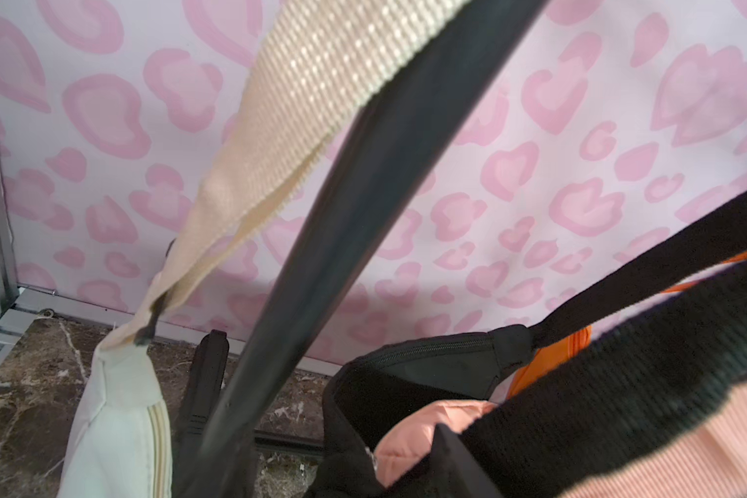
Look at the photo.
To line the gripper up with the cream strap, it should move 0.4 cm right and 9.7 cm up.
Projected onto the approach axis, the distance from the fingertips to the cream strap comes to 0.5 cm.
